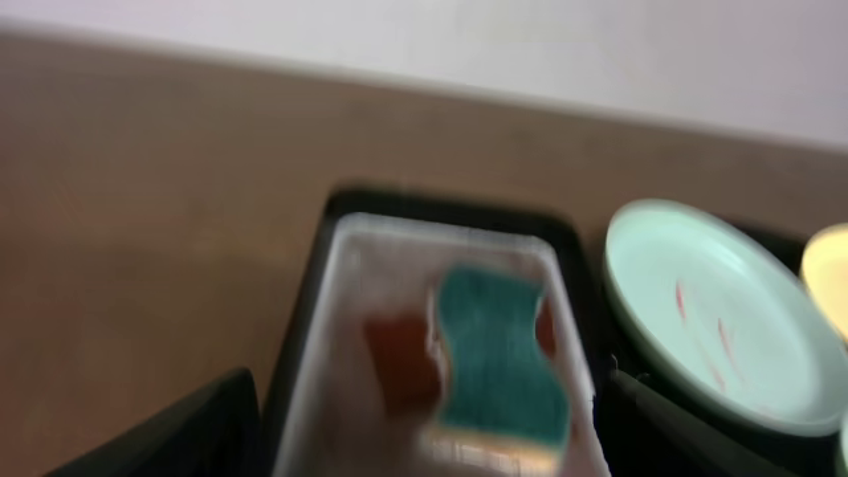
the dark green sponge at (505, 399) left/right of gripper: right
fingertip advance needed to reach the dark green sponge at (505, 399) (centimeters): 10.7
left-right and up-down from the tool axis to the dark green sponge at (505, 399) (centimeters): right: 4.5; down: 11.5
